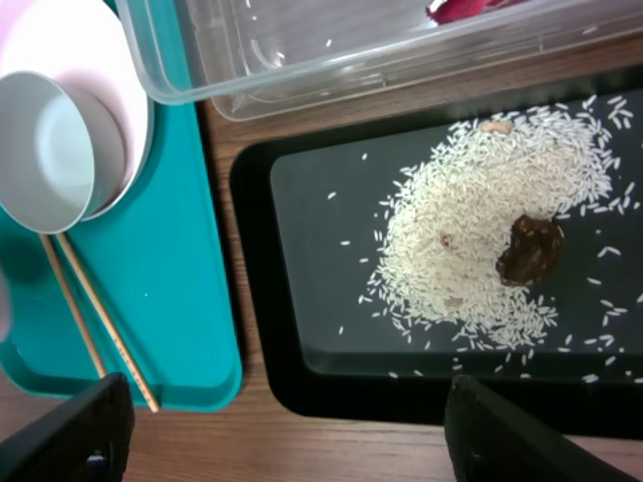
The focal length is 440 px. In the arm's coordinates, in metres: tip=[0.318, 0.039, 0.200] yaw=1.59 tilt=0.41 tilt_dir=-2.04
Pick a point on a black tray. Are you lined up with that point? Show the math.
Black tray: at (331, 382)
Where the gripper would land: (402, 223)
Offset right in the image ~ -0.043 m
Offset up in the image ~ -0.124 m
Image right, in the arm's axes = (cos(yaw), sin(yaw)) = (cos(1.59), sin(1.59)) = (-0.019, 1.000)
Image up, in the arm's axes = (-sin(yaw), cos(yaw)) = (-1.000, -0.019)
Move = offset right * image right + offset up * image up = -0.043 * (-0.019, 1.000) + (-0.124) * (-1.000, -0.019) = (0.125, -0.041) m
Target = tip + move = (0.318, 0.039) + (0.125, -0.041) = (0.443, -0.002) m
Distance to move = sqrt(0.125**2 + (-0.041)**2) = 0.132 m
Lined up (within 0.02 m)? 0.132 >= 0.02, so no
